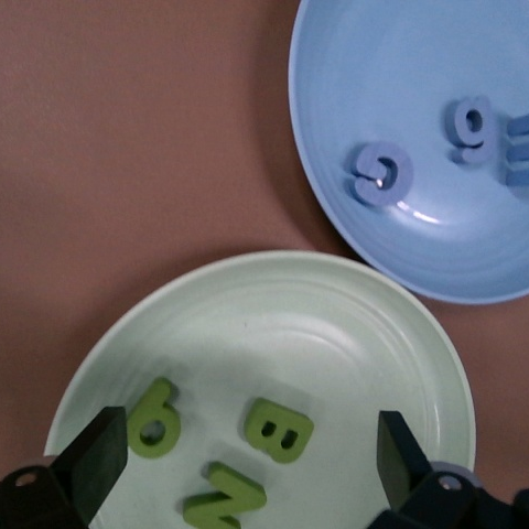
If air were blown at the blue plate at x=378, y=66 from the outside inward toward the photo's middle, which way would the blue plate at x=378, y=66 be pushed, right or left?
left

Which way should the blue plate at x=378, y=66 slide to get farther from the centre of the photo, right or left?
right

